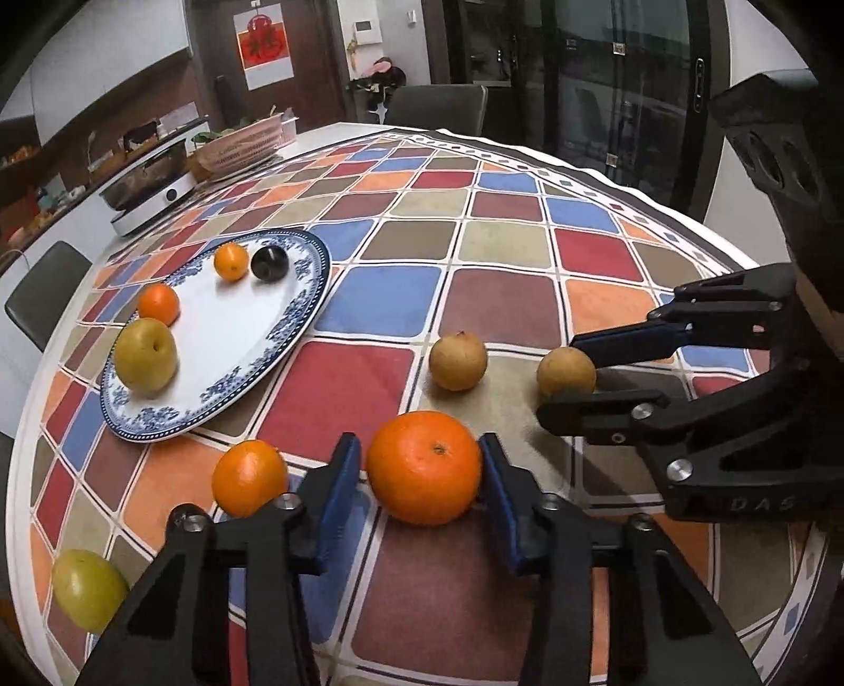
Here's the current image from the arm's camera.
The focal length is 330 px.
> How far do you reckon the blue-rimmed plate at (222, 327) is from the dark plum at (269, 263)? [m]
It's about 0.058 m.
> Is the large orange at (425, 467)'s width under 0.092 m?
yes
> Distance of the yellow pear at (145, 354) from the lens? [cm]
Approximately 14.4 cm.
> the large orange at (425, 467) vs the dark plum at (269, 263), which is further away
My answer is the dark plum.
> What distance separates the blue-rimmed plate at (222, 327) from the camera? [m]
Looks like 0.199 m.
